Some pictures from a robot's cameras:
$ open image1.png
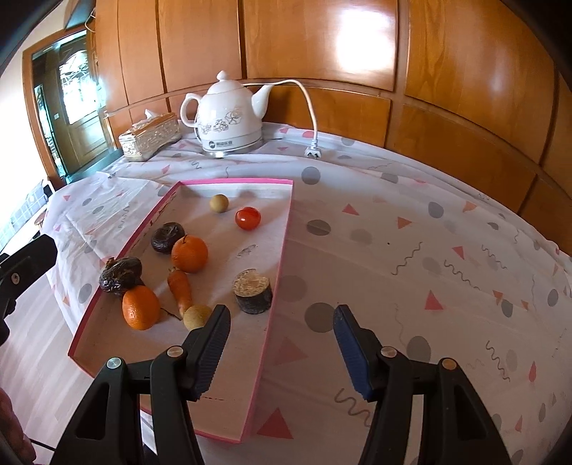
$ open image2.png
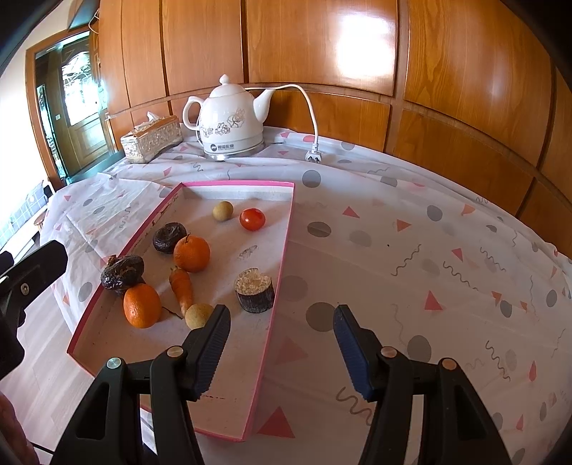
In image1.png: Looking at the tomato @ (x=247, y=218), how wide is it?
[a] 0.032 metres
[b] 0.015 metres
a
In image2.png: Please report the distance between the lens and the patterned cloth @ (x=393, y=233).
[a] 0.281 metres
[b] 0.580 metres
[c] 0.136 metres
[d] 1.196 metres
a
